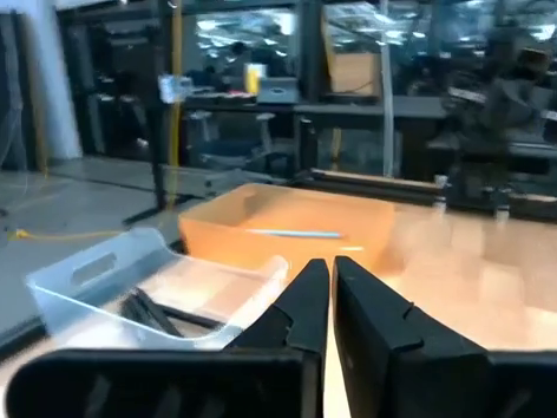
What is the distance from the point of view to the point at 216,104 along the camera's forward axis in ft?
7.37

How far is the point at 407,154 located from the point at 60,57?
178.97 inches

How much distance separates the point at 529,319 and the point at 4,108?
4.47 m

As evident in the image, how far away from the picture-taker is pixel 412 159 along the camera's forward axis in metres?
1.09

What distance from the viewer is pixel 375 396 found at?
6.6cm

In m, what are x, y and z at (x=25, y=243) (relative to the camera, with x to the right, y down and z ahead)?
(-1.681, 0.232, 2.586)

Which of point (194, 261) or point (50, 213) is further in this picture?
point (50, 213)

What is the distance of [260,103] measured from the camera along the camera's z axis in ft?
6.76

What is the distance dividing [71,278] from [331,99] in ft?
3.44

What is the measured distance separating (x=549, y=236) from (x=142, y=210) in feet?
9.74

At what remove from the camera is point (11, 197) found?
351.4 cm

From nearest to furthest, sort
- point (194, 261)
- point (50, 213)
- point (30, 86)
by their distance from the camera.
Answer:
point (194, 261) < point (50, 213) < point (30, 86)

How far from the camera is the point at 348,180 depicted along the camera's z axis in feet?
2.83

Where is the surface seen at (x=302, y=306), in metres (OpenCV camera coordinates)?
(0.005, 0.019, 0.074)

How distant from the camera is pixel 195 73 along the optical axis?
2468mm

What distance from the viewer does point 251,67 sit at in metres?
2.20

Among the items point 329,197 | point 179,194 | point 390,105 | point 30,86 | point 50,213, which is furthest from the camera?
point 30,86

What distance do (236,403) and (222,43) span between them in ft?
12.65

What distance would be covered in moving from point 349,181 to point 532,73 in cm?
41.1

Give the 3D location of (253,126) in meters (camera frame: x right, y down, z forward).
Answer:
(-0.227, -0.745, 3.493)

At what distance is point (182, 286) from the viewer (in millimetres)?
471
